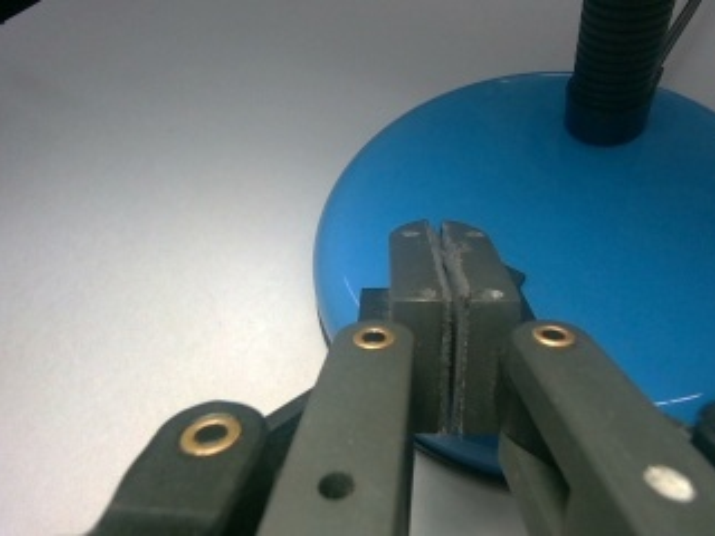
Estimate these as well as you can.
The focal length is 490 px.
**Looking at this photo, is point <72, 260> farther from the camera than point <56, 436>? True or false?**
True

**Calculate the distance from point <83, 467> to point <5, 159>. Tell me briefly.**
18.5 cm

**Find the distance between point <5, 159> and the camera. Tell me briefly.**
25.8 cm, roughly.

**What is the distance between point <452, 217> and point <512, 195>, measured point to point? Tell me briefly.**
approx 1.9 cm

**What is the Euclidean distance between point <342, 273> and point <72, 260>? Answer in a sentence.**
It comes to 12.6 cm.

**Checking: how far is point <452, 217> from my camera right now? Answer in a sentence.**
The camera is 13.7 cm from point <452, 217>.

